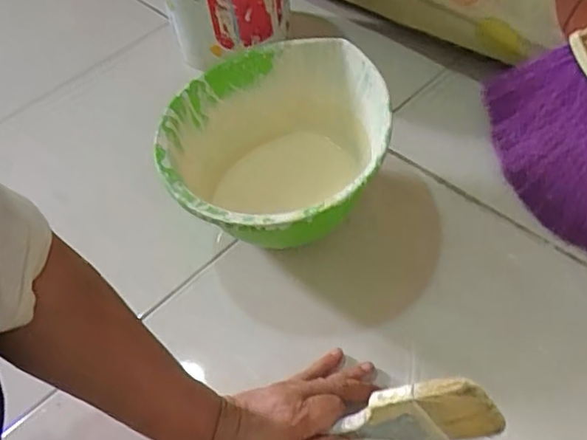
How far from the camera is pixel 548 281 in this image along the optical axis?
584 mm

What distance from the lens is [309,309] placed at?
575 mm

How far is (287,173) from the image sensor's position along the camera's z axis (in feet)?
2.17

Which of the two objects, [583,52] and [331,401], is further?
[583,52]

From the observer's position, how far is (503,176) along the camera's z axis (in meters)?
0.65

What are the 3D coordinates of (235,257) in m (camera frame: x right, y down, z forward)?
(-0.063, 0.040, 0.610)

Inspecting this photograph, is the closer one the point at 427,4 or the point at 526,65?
the point at 526,65

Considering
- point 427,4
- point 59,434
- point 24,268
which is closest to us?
point 24,268

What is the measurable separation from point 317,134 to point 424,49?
310mm

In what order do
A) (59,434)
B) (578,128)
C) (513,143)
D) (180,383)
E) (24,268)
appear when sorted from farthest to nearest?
(513,143) → (578,128) → (59,434) → (180,383) → (24,268)

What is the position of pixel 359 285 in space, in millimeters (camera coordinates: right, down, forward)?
(75, 75, 649)

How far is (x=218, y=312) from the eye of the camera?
23.17 inches

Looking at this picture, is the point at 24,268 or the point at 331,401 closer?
the point at 24,268

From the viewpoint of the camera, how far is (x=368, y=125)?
624 mm

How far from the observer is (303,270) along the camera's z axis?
659 millimetres

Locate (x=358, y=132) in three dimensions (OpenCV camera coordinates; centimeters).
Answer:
(7.3, -9.8, 63.7)

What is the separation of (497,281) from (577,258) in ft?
0.27

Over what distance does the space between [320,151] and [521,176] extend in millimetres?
227

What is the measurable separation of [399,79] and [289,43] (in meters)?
0.35

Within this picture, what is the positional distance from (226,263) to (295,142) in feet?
0.55

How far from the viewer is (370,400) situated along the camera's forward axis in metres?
0.42

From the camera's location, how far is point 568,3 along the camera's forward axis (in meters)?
0.64

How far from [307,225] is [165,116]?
0.20 metres
